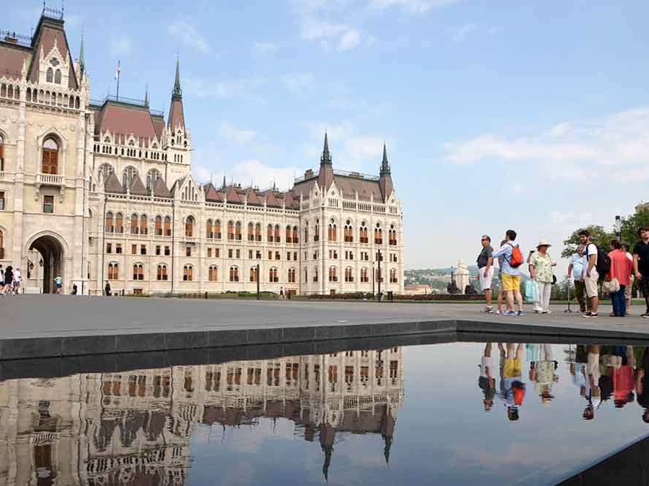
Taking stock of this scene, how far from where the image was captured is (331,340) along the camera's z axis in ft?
28.8

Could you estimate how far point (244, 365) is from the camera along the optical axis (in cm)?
612

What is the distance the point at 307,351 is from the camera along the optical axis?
7483 millimetres

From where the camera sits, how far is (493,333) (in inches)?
389

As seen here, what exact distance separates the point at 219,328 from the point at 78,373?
2.63 meters

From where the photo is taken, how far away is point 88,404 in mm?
4092

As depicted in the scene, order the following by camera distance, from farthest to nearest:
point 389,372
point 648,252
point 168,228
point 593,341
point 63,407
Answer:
1. point 168,228
2. point 648,252
3. point 593,341
4. point 389,372
5. point 63,407

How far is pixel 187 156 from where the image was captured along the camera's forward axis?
260ft

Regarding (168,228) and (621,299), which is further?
(168,228)

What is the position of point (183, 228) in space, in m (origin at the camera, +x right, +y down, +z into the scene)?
(-17.19, -1.74, 69.99)

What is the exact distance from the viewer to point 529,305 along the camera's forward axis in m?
26.3

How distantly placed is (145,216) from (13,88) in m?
30.4

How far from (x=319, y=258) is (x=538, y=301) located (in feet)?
206

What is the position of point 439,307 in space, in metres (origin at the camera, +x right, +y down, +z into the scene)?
(4.26, 2.39, 21.02)

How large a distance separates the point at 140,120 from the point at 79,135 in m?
40.4

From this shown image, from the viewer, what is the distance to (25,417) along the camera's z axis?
3.65 m

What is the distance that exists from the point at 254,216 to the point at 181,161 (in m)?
12.8

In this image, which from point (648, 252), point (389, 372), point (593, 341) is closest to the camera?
point (389, 372)

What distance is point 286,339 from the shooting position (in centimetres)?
835

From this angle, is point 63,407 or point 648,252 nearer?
point 63,407

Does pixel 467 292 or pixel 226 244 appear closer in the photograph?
pixel 467 292

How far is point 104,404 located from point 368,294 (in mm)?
57381

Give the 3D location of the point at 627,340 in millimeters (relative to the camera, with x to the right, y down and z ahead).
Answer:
(4452, 1432, 8243)
